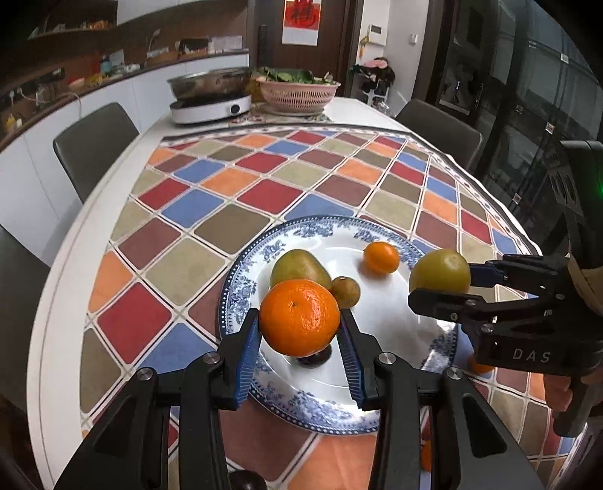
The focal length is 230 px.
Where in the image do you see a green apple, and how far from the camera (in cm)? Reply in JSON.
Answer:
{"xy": [297, 265], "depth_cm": 17.2}

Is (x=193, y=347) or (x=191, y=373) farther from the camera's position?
(x=193, y=347)

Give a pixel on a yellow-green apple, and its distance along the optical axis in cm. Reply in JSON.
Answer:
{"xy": [440, 270], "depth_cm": 13.6}

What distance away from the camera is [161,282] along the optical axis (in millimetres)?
203

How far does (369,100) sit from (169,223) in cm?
207.2

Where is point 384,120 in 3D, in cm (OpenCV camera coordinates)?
(30.4, -47.9, 67.9)

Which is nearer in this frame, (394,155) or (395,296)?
(395,296)

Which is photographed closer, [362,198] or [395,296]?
[395,296]

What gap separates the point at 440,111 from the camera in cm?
58.2

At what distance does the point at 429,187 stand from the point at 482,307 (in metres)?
0.347

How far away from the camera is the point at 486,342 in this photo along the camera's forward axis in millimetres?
72

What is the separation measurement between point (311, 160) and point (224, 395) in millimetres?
386

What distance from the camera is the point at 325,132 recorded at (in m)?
0.494

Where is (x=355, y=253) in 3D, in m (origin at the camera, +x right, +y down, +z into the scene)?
(0.060, -0.003, 0.241)

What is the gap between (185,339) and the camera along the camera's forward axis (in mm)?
170

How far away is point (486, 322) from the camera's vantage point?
0.086 meters

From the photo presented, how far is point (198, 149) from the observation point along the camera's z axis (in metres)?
0.406

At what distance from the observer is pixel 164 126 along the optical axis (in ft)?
1.764

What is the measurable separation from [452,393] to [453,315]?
2.90 inches

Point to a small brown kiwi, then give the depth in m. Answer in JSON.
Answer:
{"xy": [347, 289], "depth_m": 0.186}

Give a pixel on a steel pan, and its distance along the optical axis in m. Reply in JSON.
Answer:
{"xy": [209, 93], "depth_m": 0.464}

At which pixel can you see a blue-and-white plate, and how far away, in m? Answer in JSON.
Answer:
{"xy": [240, 286], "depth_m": 0.196}
